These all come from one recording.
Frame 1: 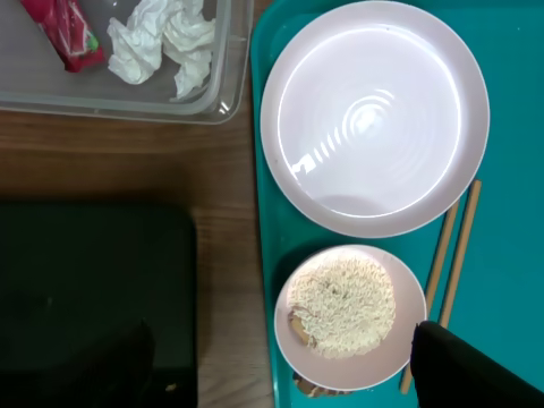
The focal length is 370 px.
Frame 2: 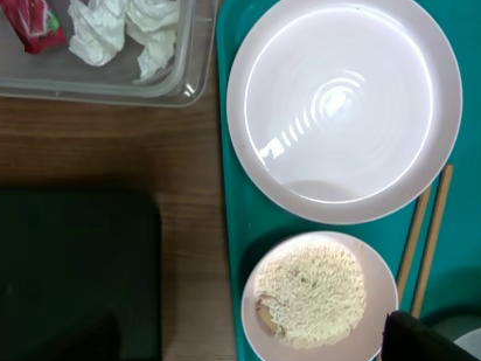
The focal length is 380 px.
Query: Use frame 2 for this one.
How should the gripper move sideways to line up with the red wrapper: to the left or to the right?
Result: left
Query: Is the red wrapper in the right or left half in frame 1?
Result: left
